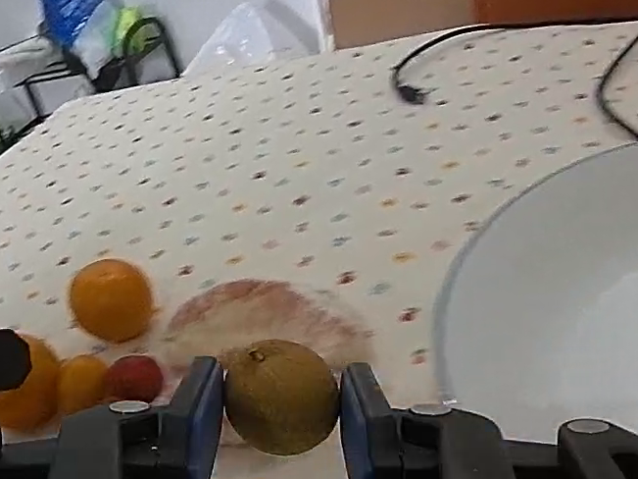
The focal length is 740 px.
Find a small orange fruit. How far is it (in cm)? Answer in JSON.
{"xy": [110, 294], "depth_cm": 31.7}
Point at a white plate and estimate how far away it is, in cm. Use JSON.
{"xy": [621, 294], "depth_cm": 25.4}
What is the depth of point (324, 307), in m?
0.288
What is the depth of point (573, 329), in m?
0.247
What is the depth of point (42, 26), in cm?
210.4
